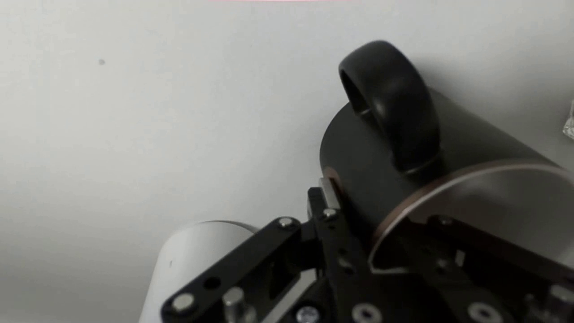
Down or up in the picture: which way must the handle go to end up at the dark mug? Answer in JSON. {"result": "down"}
Would the handle be too wide to fit between fingers spread 3.3 centimeters apart? Answer in JSON. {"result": false}
